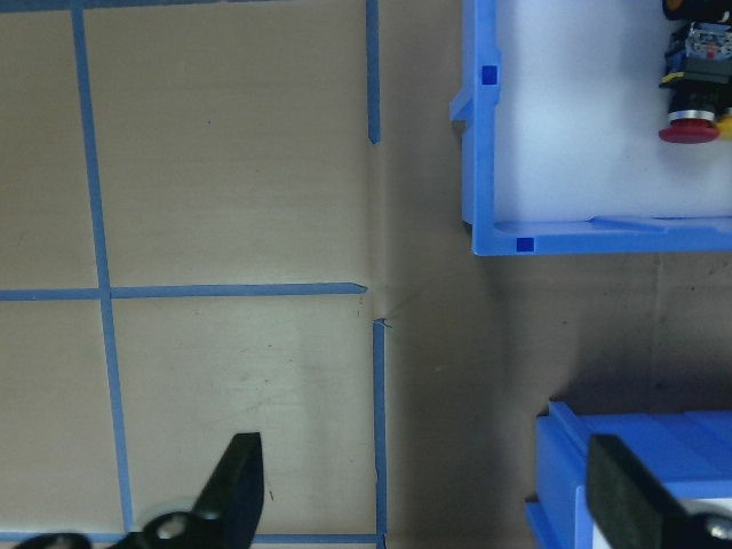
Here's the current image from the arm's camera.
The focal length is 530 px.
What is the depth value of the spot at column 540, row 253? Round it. Around 31 centimetres.
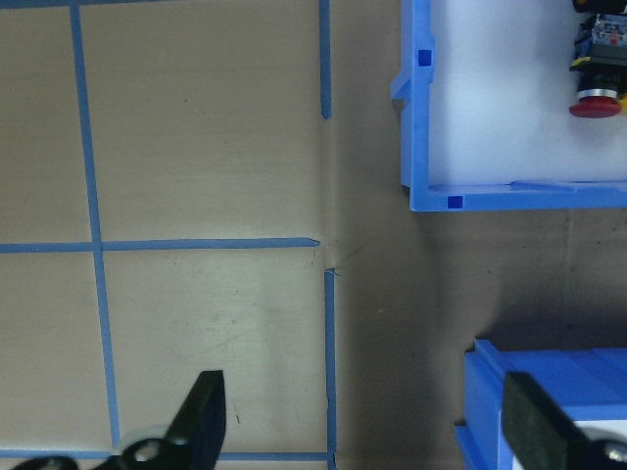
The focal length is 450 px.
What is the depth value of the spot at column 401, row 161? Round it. Around 45 centimetres.
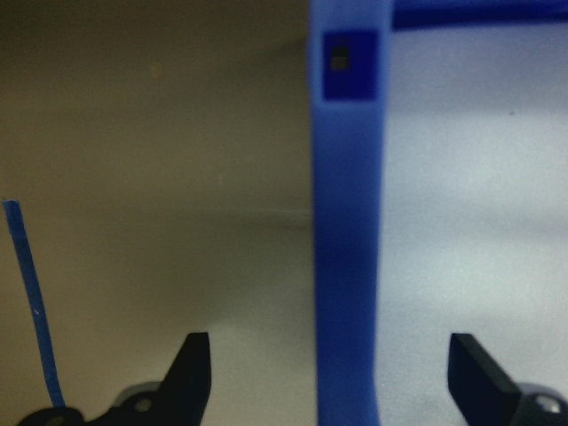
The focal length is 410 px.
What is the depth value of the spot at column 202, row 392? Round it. Around 13 centimetres.
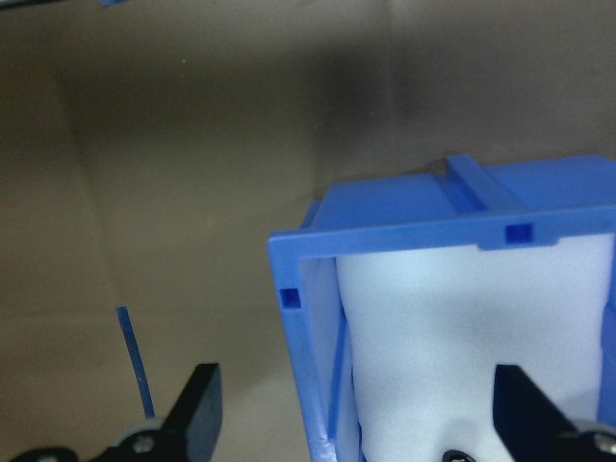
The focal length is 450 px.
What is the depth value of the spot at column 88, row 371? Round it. Around 36 centimetres.
